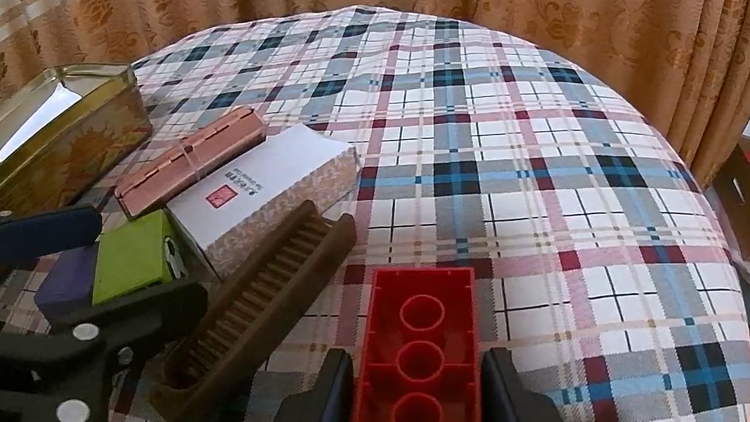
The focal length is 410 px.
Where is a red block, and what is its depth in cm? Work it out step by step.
Location: (416, 413)
Endpoints: (358, 377), (479, 377)
Span in the image = 479 - 358 = 121 px
Actual span: about 3.1 cm
Distance from the camera = focal length * actual span / span in the image = 410 * 3.1 / 121 = 10.5 cm
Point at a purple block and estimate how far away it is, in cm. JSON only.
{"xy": [64, 293], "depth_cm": 12.5}
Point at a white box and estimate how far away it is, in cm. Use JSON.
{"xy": [224, 217], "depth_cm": 14.1}
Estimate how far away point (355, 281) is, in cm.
15.1
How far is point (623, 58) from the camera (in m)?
0.594
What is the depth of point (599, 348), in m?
0.120
